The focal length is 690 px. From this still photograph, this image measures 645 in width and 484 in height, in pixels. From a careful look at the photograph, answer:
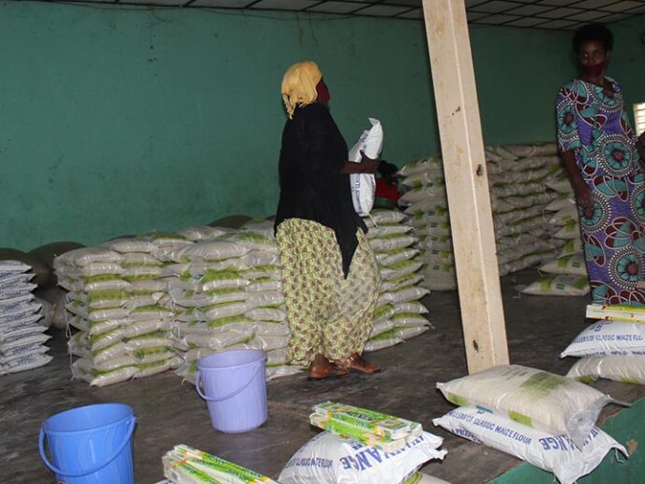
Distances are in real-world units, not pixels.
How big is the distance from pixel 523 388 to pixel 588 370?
2.28 feet

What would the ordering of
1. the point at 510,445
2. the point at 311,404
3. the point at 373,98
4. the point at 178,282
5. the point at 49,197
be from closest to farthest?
the point at 510,445
the point at 311,404
the point at 178,282
the point at 49,197
the point at 373,98

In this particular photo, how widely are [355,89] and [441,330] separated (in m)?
3.69

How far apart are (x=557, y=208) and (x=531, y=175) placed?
2.28 ft

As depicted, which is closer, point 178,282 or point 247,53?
point 178,282

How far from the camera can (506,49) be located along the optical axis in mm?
8968

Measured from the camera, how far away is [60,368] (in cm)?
468

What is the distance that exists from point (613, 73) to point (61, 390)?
871cm

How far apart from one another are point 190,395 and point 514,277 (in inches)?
139

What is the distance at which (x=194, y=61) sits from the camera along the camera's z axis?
20.6 ft

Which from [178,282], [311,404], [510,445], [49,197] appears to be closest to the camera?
[510,445]

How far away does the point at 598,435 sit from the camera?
90.8 inches

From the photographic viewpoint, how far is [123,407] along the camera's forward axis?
2458 millimetres

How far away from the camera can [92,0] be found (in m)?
5.72

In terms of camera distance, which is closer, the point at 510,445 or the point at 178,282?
the point at 510,445

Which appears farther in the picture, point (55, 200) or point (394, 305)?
point (55, 200)

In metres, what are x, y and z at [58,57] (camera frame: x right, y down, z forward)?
(-2.15, -1.50, 5.67)

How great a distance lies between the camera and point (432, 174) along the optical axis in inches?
238

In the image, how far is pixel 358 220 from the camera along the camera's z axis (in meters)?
3.63

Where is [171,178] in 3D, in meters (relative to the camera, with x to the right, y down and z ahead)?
(-1.35, -0.56, 6.17)

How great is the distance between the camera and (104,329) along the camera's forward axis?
159 inches

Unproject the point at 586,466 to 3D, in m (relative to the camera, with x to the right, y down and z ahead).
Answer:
(0.86, 0.73, 2.23)

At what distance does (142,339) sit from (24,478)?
58.9 inches
